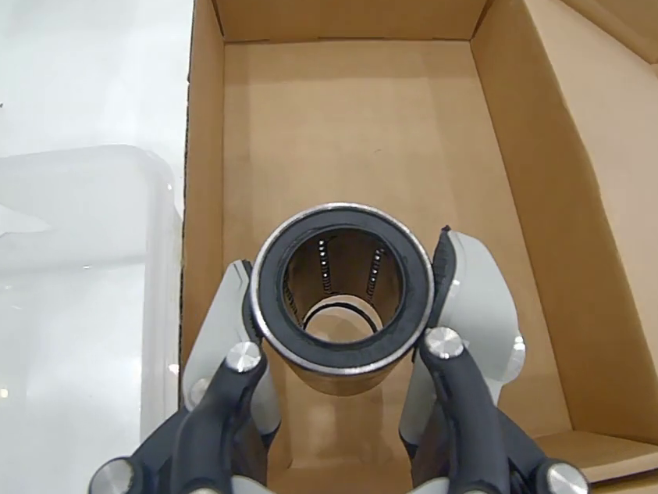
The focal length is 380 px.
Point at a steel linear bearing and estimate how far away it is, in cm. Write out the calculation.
Position in the image: (342, 354)
Opposite edges: (278, 227), (406, 355)
Apparent span = √((406 - 278)² + (355 - 227)²) = 181 px
True span ≈ 5.2 cm
Depth = focal length · true span / apparent span = 380 · 5.2 / 181 = 10.9 cm
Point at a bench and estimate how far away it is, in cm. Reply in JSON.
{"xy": [64, 20], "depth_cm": 29.3}
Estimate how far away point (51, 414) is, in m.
0.204
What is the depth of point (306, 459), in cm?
20.3
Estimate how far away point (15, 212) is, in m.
0.168
